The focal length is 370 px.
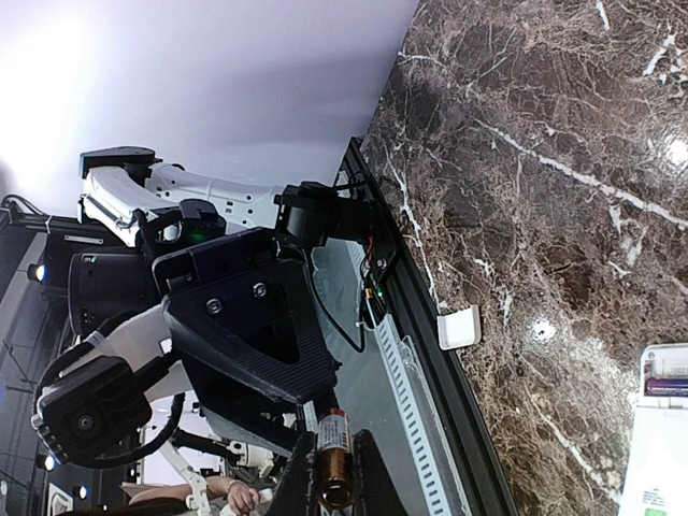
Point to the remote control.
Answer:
(658, 452)

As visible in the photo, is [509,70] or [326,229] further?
[326,229]

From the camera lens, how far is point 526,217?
0.280 metres

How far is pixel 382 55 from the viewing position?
559 mm

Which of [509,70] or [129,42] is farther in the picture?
[129,42]

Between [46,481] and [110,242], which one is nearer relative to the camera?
[110,242]

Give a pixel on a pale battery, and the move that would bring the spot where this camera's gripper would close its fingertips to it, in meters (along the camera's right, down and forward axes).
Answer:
(331,439), offset (-0.001, -0.002, 0.000)

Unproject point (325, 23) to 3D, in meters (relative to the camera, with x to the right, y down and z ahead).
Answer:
(-0.014, -0.378, 0.507)

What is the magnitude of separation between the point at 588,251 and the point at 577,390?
3.92 inches

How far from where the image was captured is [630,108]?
182 mm

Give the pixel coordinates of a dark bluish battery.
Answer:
(667,385)

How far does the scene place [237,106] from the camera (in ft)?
1.933

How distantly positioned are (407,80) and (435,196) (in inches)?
8.15

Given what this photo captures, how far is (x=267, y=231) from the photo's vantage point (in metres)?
0.180

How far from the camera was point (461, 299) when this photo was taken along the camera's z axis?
350 mm

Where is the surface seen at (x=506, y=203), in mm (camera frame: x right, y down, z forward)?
(154, -49, 302)

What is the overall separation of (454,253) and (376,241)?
17.0 centimetres

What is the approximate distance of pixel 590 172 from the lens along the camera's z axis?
21.9 centimetres

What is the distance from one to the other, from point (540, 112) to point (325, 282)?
0.538m

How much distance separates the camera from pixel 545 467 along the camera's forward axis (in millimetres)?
219
